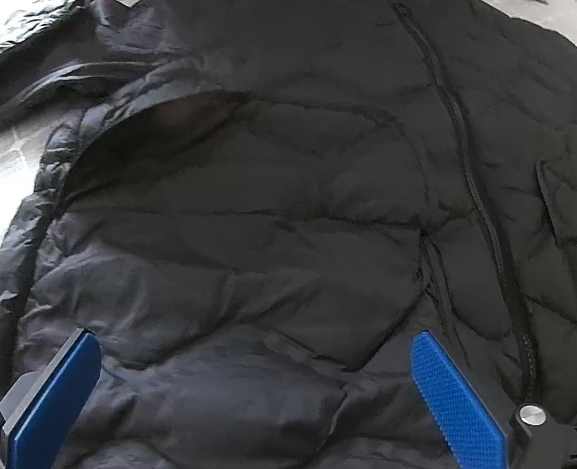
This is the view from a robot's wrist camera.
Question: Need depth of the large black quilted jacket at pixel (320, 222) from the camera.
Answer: Looks like 199 millimetres.

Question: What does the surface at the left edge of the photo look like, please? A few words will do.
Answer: Pale, light grey surface

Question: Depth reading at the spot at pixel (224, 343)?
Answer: It's 164 millimetres away.

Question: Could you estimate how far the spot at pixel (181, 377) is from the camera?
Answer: Somewhere near 146 millimetres.

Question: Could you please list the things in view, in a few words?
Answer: Dark quilted jacket, two blue gripper fingers

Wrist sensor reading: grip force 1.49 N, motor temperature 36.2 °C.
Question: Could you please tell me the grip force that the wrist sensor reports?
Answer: The wrist sensor reports a grip force of 1.49 N.

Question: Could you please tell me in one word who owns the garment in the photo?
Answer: Unknown

